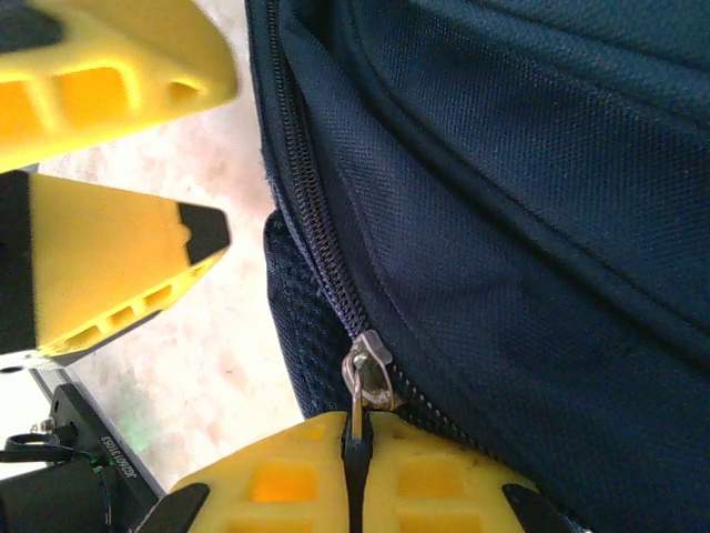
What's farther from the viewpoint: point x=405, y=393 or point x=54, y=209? point x=54, y=209
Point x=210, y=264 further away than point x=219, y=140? no
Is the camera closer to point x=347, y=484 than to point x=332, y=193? yes
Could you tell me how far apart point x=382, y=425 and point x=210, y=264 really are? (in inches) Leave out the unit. 3.4
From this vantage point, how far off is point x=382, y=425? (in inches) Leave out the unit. 3.3
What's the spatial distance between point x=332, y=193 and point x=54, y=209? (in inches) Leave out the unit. 3.6
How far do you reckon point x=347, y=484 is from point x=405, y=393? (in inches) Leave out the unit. 0.8
